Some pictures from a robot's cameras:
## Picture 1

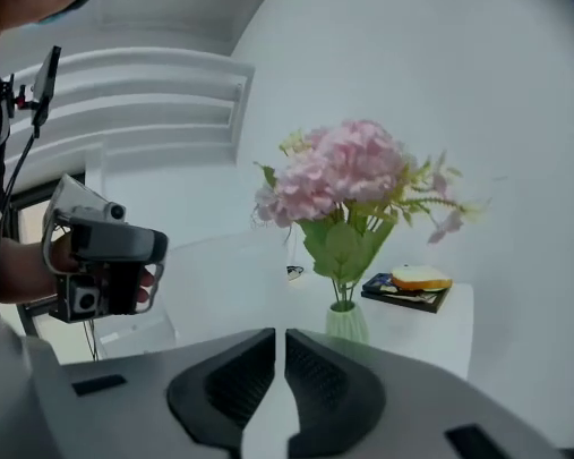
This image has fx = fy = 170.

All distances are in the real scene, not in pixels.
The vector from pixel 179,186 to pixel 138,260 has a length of 115.1 cm.
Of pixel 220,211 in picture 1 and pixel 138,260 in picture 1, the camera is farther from pixel 220,211 in picture 1.
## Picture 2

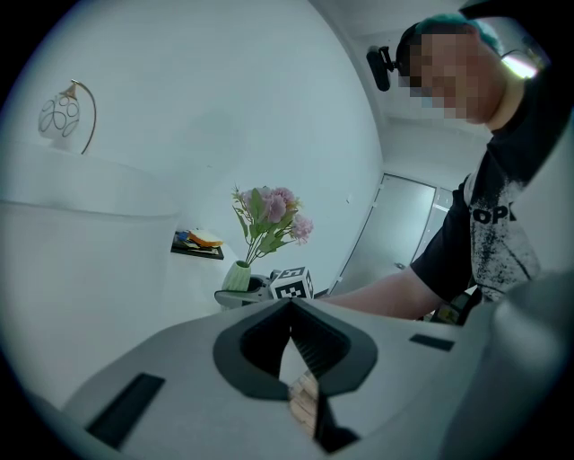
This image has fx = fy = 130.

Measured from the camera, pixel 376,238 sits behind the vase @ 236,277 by 170.1 cm.
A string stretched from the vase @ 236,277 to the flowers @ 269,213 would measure 15.5 cm.
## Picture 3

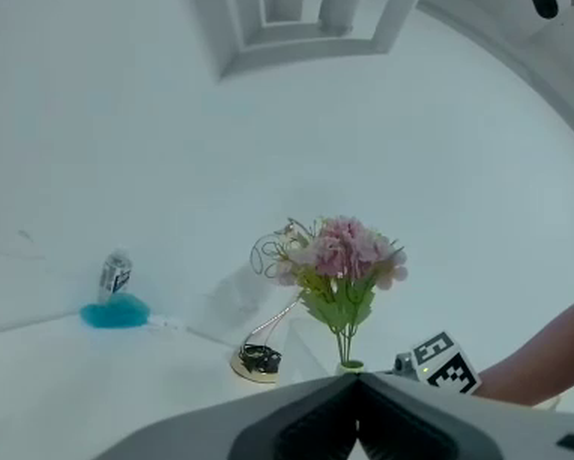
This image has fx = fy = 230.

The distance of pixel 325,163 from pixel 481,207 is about 63.6 cm.
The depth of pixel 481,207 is 67.9 cm.
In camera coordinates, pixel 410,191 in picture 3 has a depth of 70.0 cm.
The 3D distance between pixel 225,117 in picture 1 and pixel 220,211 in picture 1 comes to 80.1 cm.
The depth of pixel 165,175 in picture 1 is 98.0 cm.
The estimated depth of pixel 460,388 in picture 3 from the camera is 16.7 cm.
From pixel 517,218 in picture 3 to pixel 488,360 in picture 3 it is 64.2 cm.
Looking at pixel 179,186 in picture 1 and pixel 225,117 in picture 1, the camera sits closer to pixel 179,186 in picture 1.
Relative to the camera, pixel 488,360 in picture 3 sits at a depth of 58.2 cm.
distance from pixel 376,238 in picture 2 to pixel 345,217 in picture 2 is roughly 92.2 cm
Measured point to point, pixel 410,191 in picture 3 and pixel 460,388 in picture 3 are 66.4 cm apart.
